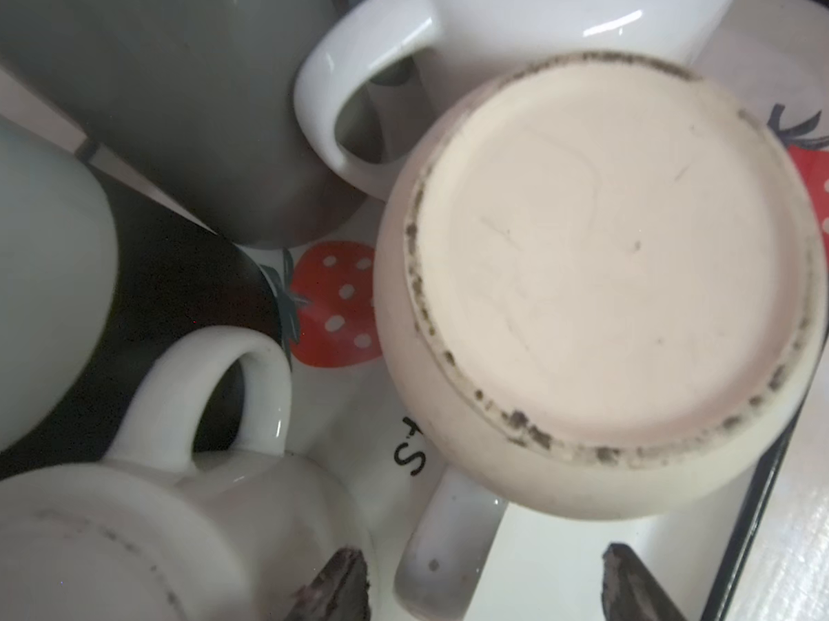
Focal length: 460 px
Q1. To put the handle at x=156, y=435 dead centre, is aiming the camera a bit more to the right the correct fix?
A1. no

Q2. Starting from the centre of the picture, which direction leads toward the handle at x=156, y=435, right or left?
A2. left

